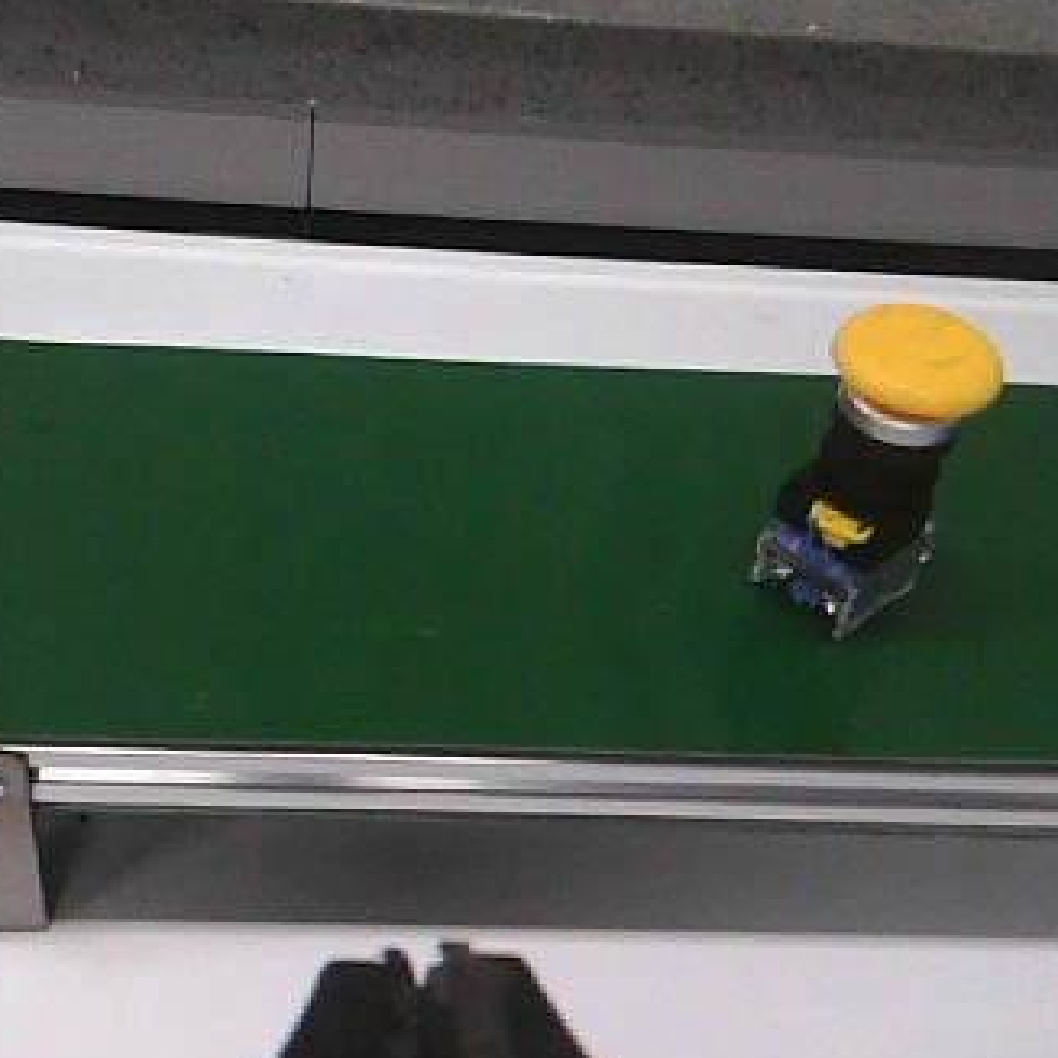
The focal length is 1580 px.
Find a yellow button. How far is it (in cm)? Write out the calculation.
Location: (917, 363)
Edges: (839, 362), (1001, 362)
Apparent span = 1001 − 839 = 162 px
True span ≈ 3.6 cm
Distance from the camera = focal length × true span / apparent span = 1580 × 3.6 / 162 = 35.1 cm
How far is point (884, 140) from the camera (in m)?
0.593
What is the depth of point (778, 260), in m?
0.643
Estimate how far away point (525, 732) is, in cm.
36.8
